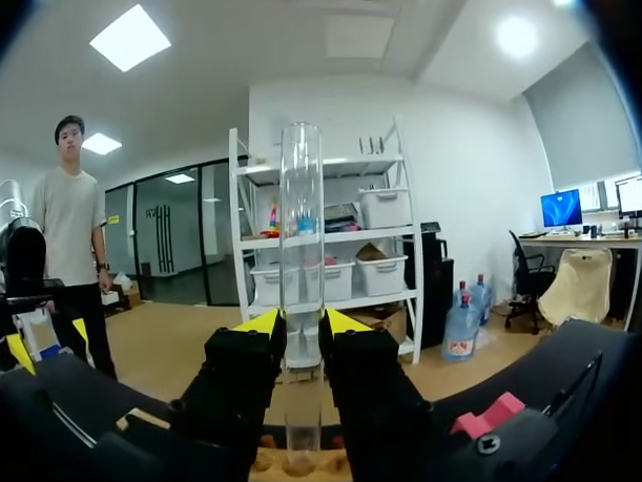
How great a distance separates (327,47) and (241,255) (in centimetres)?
184.4

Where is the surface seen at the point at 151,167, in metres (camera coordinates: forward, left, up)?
(3.021, 3.076, 1.313)

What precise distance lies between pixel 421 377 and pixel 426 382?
6.8 cm

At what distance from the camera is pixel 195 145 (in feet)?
9.82

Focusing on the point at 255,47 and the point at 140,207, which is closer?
the point at 255,47

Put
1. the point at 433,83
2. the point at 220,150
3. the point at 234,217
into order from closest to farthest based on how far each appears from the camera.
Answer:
the point at 234,217 → the point at 433,83 → the point at 220,150

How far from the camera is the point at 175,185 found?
3086 mm

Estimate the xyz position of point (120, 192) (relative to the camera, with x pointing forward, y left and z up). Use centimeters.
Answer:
(306.1, 408.1, 93.1)

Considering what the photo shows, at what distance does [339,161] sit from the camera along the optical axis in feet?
4.39

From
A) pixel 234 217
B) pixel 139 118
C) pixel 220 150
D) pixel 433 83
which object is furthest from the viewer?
pixel 220 150

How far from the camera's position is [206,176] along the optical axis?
121.32 inches

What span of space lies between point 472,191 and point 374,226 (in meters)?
1.37

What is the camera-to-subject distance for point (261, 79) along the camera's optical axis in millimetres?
1767

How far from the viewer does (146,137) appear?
238.1cm

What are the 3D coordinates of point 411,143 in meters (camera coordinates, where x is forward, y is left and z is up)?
(1.813, -0.858, 0.900)

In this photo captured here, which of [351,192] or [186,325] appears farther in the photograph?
[186,325]

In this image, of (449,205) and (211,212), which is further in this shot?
(211,212)

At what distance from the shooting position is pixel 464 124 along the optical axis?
176.0cm

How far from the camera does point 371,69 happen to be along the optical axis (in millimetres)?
1653

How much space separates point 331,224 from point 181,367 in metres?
1.72

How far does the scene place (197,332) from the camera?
6.890 ft

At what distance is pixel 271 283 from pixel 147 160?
3.78 m

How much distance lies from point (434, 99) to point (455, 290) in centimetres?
193.7
